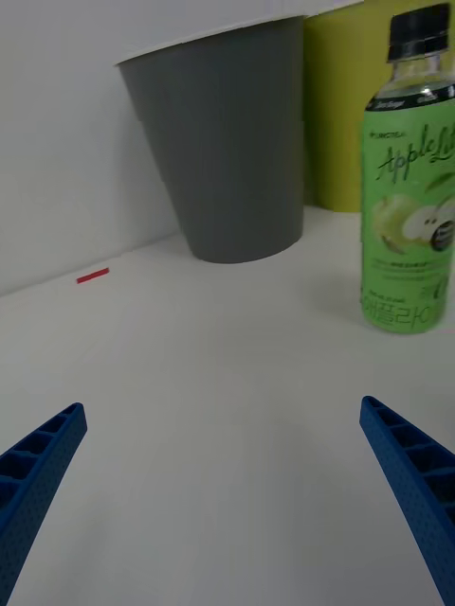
**How far back from the lens is point 405,497?**
Point 405,497 is at a depth of 10.0 cm.

**Okay, point 56,71 versus point 286,90: which one's closer to the camera?**
Point 56,71 and point 286,90 differ in depth, and the closer of them is point 286,90.

**Distance from camera to point 361,359 minus distance to point 400,148: what is it?**
The difference in camera distance, point 361,359 minus point 400,148, is 5.4 cm.

